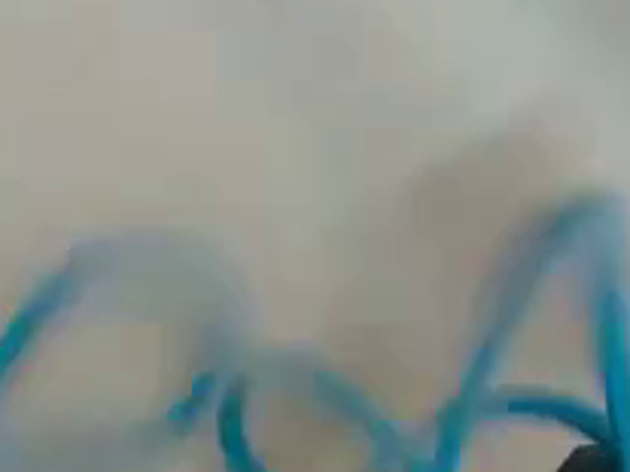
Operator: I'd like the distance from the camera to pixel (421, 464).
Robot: about 14.4 centimetres
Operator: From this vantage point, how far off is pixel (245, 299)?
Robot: about 15.0 centimetres
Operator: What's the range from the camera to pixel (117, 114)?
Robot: about 15.6 centimetres
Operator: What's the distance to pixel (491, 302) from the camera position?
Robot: about 14.8 centimetres
